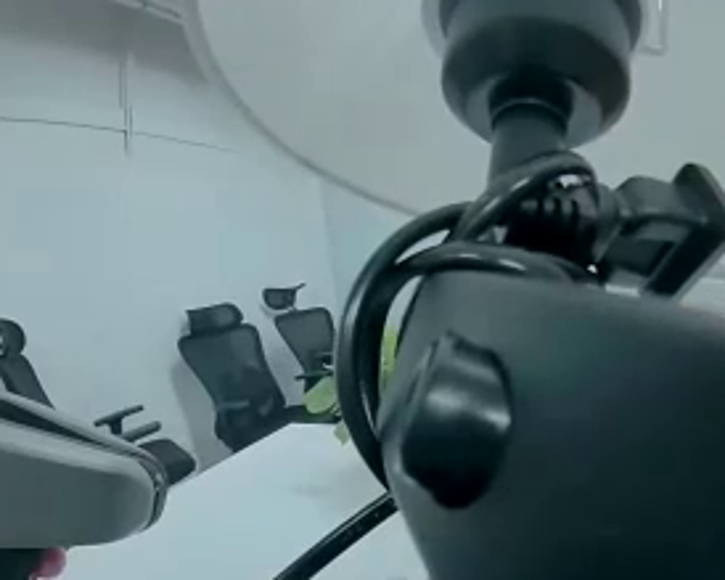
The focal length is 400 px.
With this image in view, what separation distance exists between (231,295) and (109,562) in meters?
2.239

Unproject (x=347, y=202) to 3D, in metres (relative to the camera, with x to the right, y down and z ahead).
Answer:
(-0.113, -0.639, 3.049)

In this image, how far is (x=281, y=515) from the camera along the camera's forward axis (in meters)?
0.487

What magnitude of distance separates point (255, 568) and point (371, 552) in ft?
0.434

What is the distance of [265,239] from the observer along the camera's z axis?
114.44 inches

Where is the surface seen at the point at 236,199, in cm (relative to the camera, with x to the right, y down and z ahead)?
(-83.5, -60.4, 277.0)

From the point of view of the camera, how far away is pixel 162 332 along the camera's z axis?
2159 millimetres

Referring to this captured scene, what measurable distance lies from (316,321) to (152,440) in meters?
1.371

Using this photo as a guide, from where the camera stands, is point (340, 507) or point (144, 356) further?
point (144, 356)

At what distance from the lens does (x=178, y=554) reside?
42.4 centimetres

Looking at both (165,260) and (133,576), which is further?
(165,260)

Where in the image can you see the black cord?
(379,319)

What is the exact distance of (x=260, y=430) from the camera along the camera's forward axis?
2073 mm

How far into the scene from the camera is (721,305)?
66.81 inches

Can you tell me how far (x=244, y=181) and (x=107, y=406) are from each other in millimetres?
1675

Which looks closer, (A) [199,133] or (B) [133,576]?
(B) [133,576]

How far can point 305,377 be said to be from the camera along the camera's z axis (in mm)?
2480

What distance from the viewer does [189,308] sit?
7.622 ft
